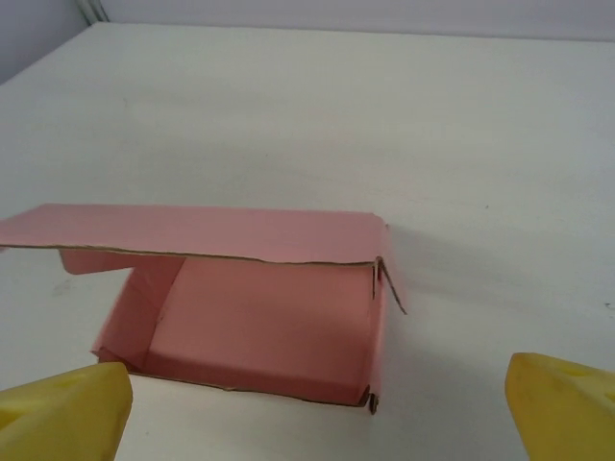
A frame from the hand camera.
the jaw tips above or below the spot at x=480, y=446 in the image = above
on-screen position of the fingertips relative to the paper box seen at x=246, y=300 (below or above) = below
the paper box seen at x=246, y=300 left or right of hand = left
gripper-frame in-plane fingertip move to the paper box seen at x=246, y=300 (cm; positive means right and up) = (-4.3, -7.8)
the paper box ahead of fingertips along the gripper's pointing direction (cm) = 13.4
